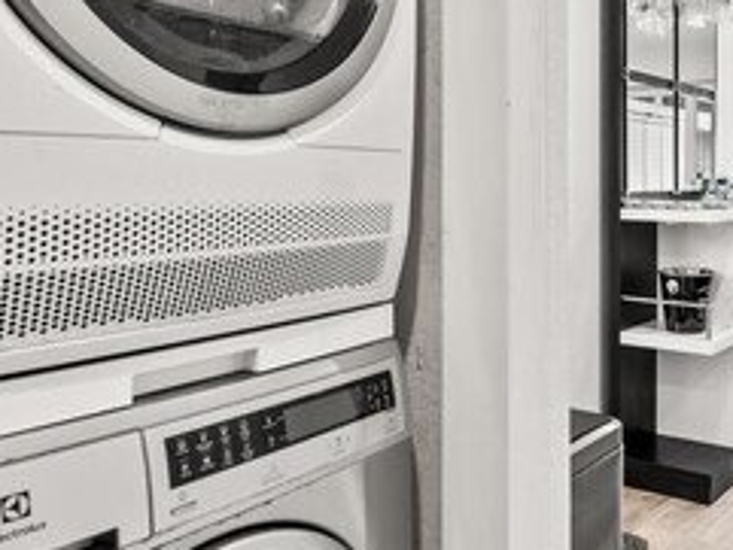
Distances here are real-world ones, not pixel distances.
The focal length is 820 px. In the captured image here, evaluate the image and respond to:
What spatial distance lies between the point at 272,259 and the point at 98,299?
6.6 inches

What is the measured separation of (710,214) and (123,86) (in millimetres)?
2363

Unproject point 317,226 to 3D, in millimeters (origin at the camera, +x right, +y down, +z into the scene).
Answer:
(-42, -53, 902)

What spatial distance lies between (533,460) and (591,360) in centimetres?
212

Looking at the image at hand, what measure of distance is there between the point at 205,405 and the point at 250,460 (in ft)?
0.23

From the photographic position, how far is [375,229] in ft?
3.17

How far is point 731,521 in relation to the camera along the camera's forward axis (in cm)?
257

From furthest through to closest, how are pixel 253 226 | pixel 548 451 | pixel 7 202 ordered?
pixel 548 451
pixel 253 226
pixel 7 202

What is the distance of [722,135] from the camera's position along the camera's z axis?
362 centimetres

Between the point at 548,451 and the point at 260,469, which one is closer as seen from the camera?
the point at 260,469

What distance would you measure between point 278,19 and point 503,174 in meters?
0.29

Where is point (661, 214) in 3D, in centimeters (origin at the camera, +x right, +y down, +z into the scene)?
(103, -21, 275)

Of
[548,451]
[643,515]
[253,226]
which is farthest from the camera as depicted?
[643,515]

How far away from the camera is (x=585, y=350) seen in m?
2.99

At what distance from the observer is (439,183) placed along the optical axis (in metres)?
1.02

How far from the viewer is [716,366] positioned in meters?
2.92

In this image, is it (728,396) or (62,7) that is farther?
(728,396)

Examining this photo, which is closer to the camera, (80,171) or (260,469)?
(80,171)

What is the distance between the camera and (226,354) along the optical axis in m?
0.87

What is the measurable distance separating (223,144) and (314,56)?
143 mm

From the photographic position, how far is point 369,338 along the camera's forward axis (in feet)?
3.29

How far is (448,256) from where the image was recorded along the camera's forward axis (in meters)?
1.02

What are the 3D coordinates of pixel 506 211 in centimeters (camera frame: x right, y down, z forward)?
(17, -8, 96)
